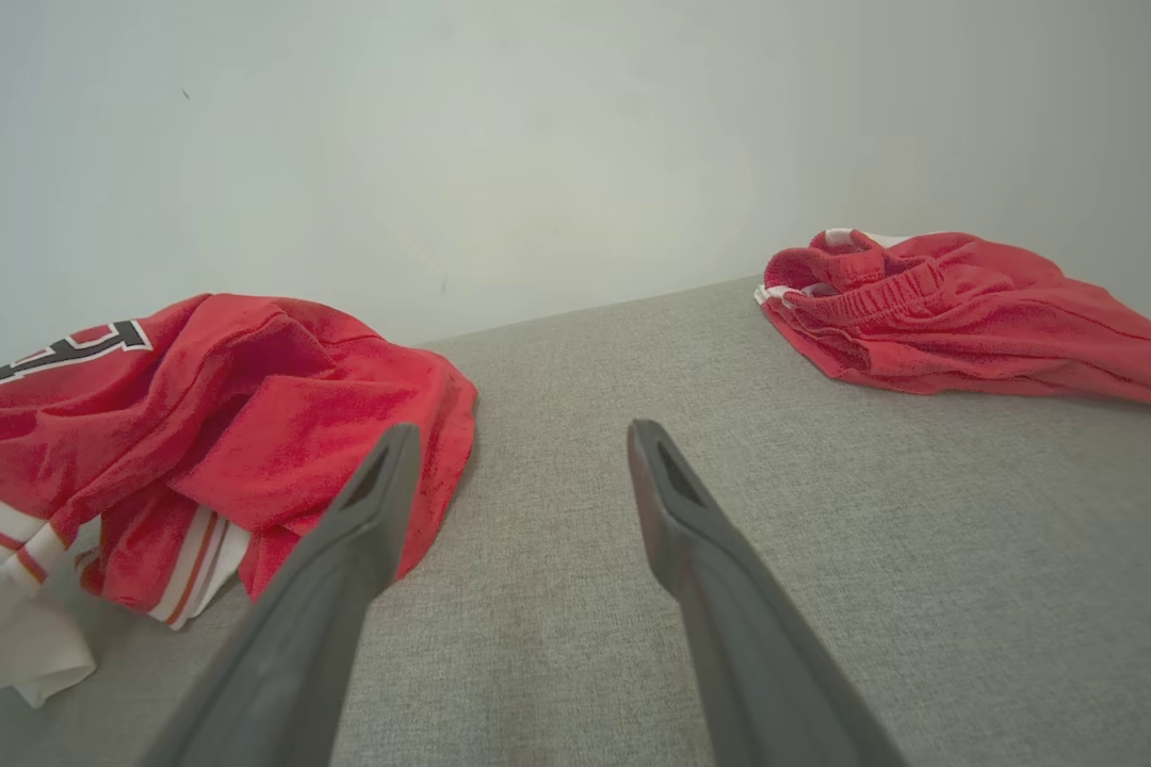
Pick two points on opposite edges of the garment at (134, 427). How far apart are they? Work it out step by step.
Real size ≈ 13.3 cm
Edge pixels: (99, 328), (200, 609)
Apparent size = sqrt((200 - 99)^2 + (609 - 328)^2) = 299 px
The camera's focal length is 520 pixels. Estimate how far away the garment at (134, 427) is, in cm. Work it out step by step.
Distance = focal length * real size / apparent size = 520 * 13.3 / 299 = 23.1 cm
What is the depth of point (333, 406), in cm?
23.9
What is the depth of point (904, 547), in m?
0.188
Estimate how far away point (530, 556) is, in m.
0.217
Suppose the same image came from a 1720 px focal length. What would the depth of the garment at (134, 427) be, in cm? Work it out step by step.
Distance = focal length * real size / apparent size = 1720 * 13.3 / 299 = 76.5 cm
